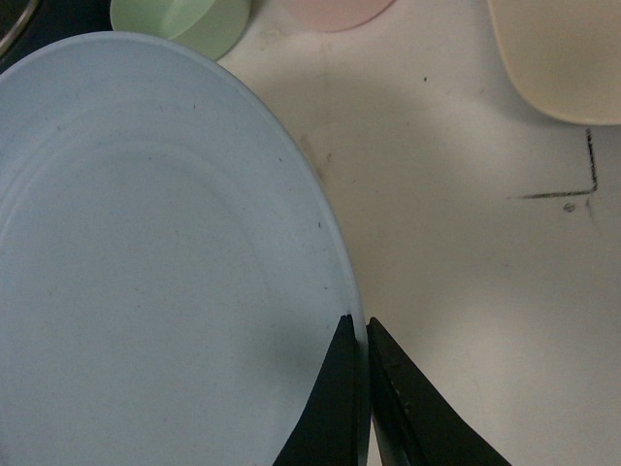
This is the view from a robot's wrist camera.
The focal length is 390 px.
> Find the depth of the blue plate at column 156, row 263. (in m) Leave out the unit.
0.141
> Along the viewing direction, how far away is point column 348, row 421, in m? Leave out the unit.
0.065
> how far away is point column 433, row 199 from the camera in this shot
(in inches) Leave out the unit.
8.7
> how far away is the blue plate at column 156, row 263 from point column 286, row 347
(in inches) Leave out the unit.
2.3
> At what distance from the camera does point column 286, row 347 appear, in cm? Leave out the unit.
12.0
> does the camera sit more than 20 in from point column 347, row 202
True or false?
False.
